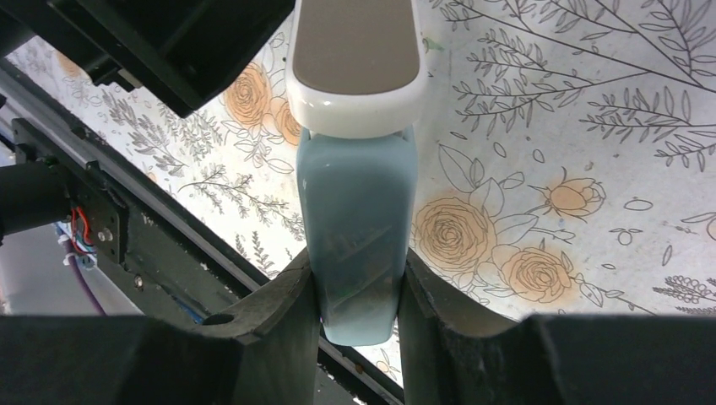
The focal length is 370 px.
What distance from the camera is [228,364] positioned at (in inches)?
1.89

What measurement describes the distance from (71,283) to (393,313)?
0.506m

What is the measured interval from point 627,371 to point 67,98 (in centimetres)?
43.9

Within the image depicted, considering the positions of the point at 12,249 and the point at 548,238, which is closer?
the point at 548,238

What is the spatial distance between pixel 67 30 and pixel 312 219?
0.327 feet

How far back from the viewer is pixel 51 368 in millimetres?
30

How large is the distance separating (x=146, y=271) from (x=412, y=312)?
33.3 centimetres

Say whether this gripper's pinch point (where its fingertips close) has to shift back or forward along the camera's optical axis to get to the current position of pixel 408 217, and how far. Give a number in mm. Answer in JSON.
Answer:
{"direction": "back", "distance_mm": 58}

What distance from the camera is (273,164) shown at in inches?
8.91

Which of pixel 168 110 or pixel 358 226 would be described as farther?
pixel 168 110

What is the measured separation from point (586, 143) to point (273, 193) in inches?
6.78

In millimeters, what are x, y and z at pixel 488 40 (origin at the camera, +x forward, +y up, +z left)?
(146, 67, -51)

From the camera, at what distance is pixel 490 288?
0.177m

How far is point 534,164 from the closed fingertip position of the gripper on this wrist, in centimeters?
8.1

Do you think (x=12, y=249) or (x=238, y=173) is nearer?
(x=238, y=173)

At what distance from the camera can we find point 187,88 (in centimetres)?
12.0

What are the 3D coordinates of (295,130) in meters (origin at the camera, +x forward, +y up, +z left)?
(0.209, 0.044, 0.038)

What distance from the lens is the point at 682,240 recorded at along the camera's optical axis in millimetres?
133

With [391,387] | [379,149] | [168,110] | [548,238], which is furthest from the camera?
[168,110]

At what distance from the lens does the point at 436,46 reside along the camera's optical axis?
15.7cm

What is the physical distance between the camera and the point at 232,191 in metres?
0.254

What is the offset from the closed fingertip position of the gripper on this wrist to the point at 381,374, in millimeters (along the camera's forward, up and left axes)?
(83, -89, -13)

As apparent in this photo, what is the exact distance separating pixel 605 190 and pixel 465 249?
0.209 ft

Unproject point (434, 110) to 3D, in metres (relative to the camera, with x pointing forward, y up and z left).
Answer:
(0.166, 0.044, -0.033)

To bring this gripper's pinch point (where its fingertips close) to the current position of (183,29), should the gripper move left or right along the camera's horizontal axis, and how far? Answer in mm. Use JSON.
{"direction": "left", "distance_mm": 54}

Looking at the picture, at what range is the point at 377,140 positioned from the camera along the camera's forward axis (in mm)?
79

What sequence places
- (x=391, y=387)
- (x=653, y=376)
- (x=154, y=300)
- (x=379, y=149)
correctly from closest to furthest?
(x=653, y=376) < (x=379, y=149) < (x=391, y=387) < (x=154, y=300)
